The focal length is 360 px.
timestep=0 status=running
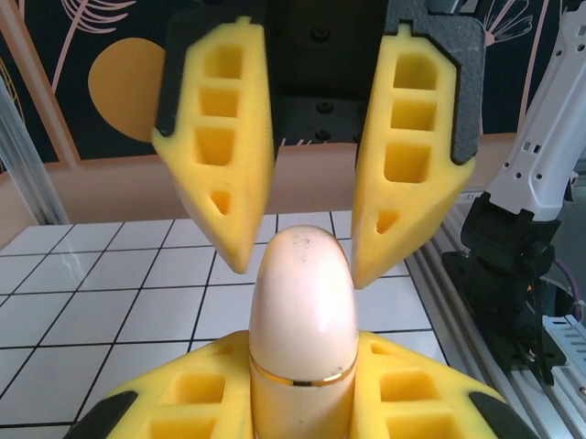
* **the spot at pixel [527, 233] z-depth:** 36.4 cm
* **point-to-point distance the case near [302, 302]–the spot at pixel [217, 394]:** 2.6 cm
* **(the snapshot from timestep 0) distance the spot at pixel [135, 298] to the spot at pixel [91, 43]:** 43.1 cm
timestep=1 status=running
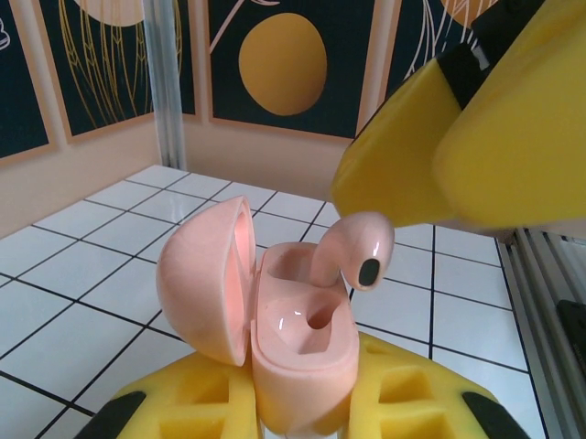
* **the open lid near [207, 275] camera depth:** 6.1 cm
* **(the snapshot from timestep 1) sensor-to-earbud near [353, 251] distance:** 7.3 cm
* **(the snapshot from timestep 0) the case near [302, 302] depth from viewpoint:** 6.6 cm
